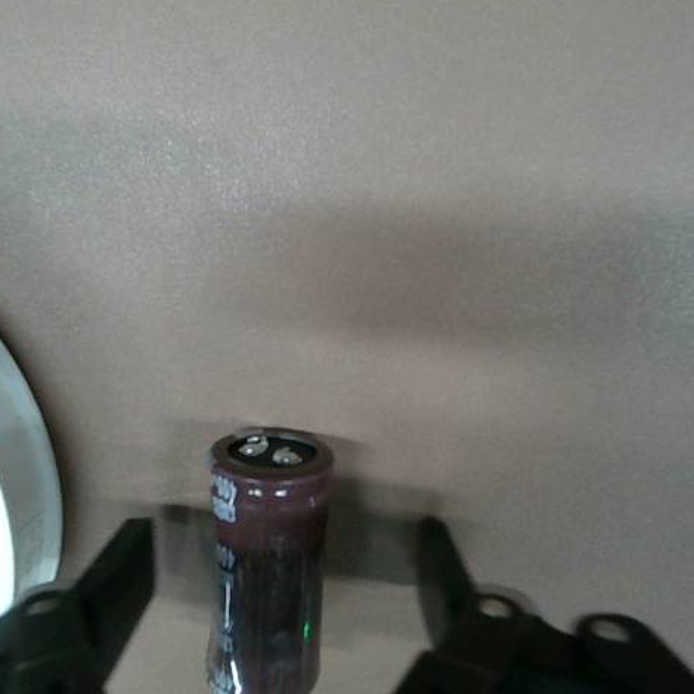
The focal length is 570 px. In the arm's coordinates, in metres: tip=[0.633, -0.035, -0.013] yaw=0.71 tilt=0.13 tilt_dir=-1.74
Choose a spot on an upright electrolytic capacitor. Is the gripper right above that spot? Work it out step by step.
Upright electrolytic capacitor: at (269, 554)
Spot straight below the gripper: (284, 562)
Offset right in the image ≈ 0.003 m
Offset up in the image ≈ 0.022 m
Image right, in the arm's axes = (cos(yaw), sin(yaw)) = (cos(0.71), sin(0.71)) = (0.758, 0.652)
Image up, in the arm's axes = (-sin(yaw), cos(yaw)) = (-0.652, 0.758)
Move = offset right × image right + offset up × image up = 0.003 × (0.758, 0.652) + 0.022 × (-0.652, 0.758) = (-0.012, 0.019) m
Goal = tip + move = (0.633, -0.035) + (-0.012, 0.019) = (0.621, -0.016) m
Length of the move = √((-0.012)² + 0.019²) = 0.022 m
Lined up (within 0.02 m)? 0.022 ≥ 0.02, so no
